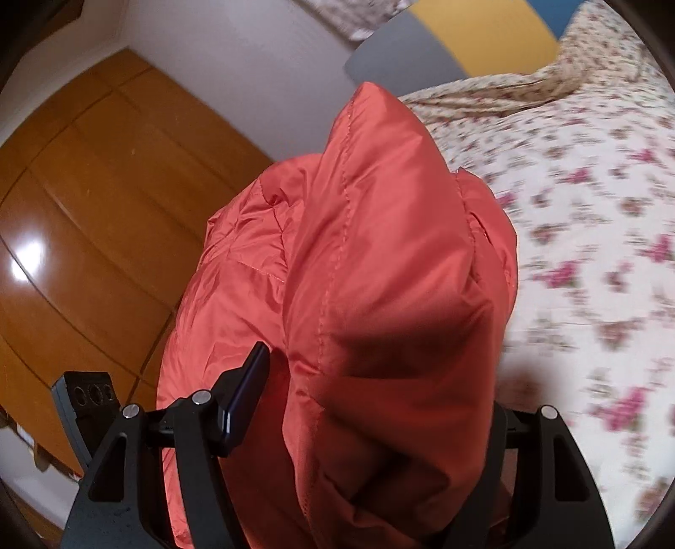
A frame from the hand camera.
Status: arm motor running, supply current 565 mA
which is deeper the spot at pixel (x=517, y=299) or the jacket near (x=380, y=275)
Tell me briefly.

The spot at pixel (x=517, y=299).

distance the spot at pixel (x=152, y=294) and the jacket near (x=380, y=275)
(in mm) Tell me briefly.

About 1362 mm apart.

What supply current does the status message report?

565 mA

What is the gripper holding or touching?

a red piece of fabric clothing

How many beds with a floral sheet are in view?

one

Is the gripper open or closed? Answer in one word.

open

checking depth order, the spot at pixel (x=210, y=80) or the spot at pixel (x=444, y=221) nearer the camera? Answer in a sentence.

The closer one is the spot at pixel (x=444, y=221).

